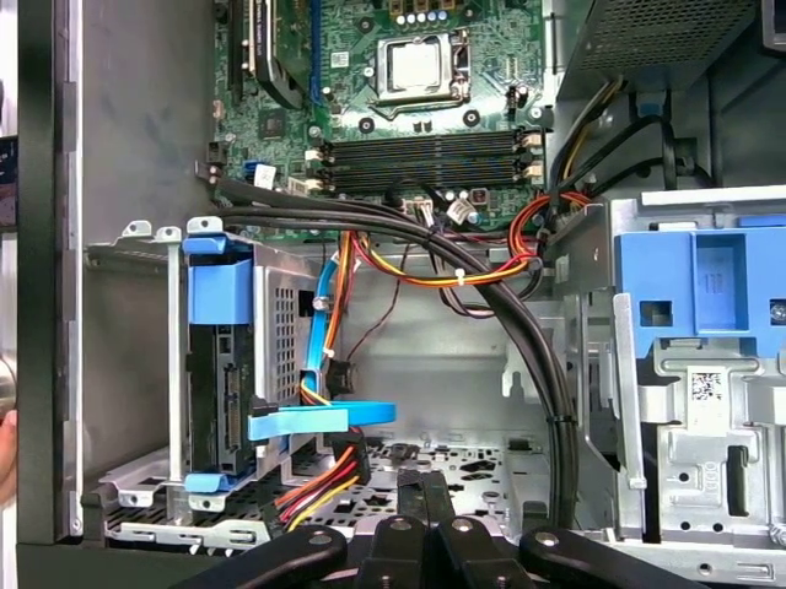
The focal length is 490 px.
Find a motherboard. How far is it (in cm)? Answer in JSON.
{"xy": [356, 98], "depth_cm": 35.0}
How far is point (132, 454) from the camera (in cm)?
26.7
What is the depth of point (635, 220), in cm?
18.2
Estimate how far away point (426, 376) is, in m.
0.354
